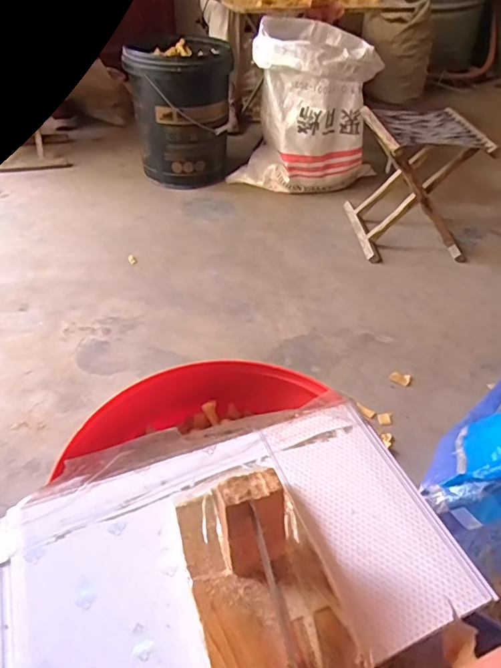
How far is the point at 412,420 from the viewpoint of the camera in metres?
0.89

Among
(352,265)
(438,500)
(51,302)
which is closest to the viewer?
(438,500)

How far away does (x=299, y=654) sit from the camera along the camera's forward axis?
11.37 inches

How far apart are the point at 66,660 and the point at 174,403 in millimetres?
249

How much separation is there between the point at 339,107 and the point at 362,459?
1233 millimetres

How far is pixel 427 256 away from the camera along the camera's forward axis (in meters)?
1.31

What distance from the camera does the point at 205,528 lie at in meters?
0.34

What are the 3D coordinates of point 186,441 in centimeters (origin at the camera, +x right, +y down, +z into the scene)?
(-5.5, 9.3, 42.2)

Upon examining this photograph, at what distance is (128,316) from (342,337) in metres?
0.47

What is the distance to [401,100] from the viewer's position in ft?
7.62

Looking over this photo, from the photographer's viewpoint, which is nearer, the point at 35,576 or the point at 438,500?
the point at 35,576

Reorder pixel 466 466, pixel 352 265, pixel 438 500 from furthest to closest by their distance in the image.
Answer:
1. pixel 352 265
2. pixel 466 466
3. pixel 438 500

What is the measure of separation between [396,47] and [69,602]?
7.725 feet

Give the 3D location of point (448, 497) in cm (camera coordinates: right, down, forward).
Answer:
(21.5, 17.8, 53.4)

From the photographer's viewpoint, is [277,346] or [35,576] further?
[277,346]

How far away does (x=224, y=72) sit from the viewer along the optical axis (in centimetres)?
142.5

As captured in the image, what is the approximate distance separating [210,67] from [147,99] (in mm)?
200

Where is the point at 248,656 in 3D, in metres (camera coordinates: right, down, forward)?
(-0.001, 0.189, 0.287)

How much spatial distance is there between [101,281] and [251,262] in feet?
1.24

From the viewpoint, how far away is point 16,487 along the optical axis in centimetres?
77.5

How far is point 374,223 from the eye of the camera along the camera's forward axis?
1.43 meters

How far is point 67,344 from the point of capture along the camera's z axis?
1030mm

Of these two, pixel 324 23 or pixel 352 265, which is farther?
pixel 324 23
